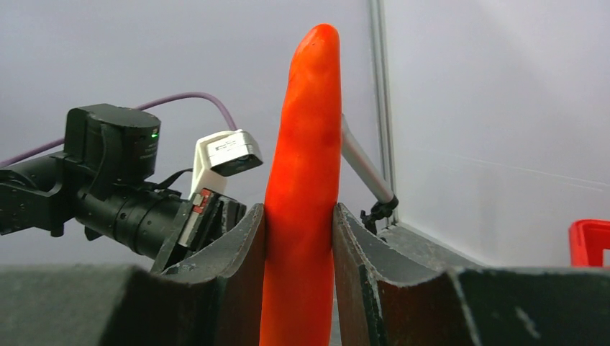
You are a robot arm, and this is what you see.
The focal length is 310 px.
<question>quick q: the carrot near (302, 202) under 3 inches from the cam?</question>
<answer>no</answer>
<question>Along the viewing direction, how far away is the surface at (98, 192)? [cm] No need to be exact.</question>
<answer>approx. 27 centimetres</answer>
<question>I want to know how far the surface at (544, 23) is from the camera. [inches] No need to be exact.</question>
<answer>approx. 20 inches</answer>
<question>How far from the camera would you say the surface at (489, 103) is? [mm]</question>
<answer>approx. 617 millimetres</answer>
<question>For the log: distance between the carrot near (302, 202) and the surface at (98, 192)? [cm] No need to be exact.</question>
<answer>approx. 23 centimetres</answer>
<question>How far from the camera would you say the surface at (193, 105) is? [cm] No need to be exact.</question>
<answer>approx. 67 centimetres</answer>
